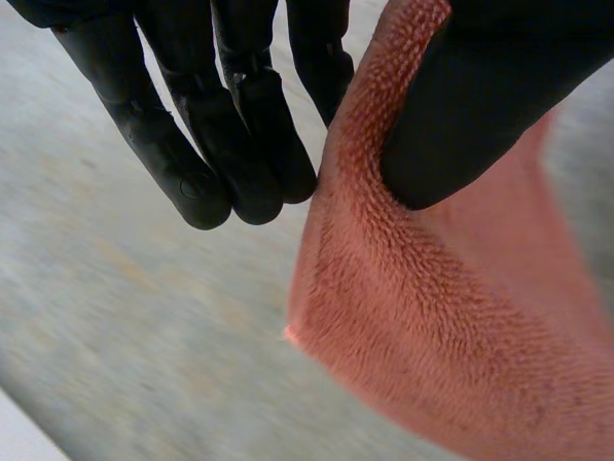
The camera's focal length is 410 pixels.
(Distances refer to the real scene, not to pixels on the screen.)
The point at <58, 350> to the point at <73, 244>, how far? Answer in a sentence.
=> The estimated distance from the point at <73, 244> to the point at <58, 350> is 5.5 in.
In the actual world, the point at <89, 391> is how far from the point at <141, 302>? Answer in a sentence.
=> The actual distance between the point at <89, 391> and the point at <141, 302> is close to 5.1 in.
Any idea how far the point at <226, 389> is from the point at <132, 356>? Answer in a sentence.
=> The actual distance between the point at <226, 389> and the point at <132, 356> is close to 5.1 in.
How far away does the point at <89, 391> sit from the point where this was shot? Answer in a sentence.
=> The estimated depth of the point at <89, 391> from the camera is 20.2 in.
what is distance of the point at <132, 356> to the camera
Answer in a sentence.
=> In camera coordinates, the point at <132, 356> has a depth of 20.3 in.
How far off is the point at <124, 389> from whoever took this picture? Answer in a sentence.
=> The camera depth at the point at <124, 389> is 20.2 in.
